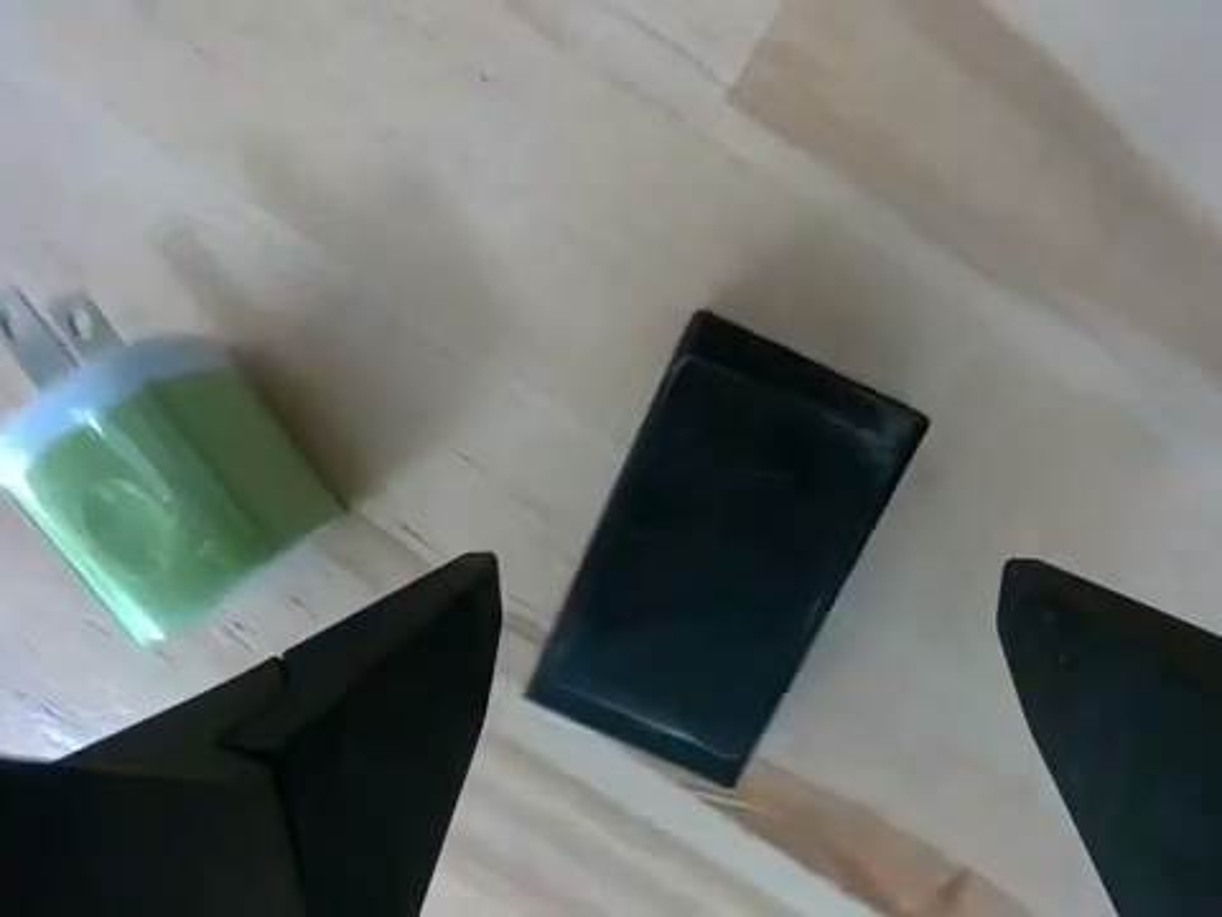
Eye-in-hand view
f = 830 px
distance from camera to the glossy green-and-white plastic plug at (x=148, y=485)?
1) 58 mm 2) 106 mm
2) 106 mm
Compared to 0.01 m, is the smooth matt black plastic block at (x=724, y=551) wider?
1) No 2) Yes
2) Yes
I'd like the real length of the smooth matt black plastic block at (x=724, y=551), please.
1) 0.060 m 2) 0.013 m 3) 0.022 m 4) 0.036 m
1) 0.060 m
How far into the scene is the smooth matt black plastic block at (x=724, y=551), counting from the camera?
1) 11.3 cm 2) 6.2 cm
1) 11.3 cm
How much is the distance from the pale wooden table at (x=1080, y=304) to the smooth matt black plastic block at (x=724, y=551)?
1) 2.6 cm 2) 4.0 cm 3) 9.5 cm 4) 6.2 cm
4) 6.2 cm
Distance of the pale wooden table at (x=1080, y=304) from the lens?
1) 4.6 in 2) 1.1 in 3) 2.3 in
1) 4.6 in
